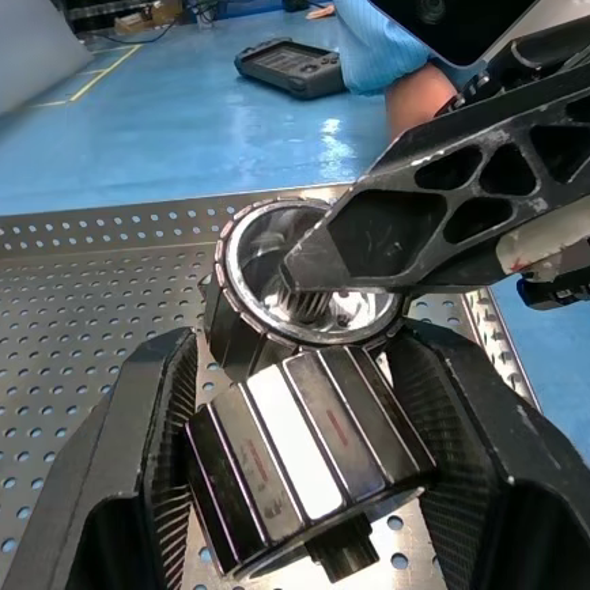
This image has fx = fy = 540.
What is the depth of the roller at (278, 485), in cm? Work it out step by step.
True span: about 3.4 cm
Edges: (202, 524), (408, 421)
Span in pixels = sqrt((408 - 202)^2 + (524 - 421)^2) = 230 px
Distance = focal length * true span / span in pixels = 540 * 3.4 / 230 = 8.0 cm
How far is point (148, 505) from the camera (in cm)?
6.5
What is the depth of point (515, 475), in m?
0.06
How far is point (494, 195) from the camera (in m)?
0.08
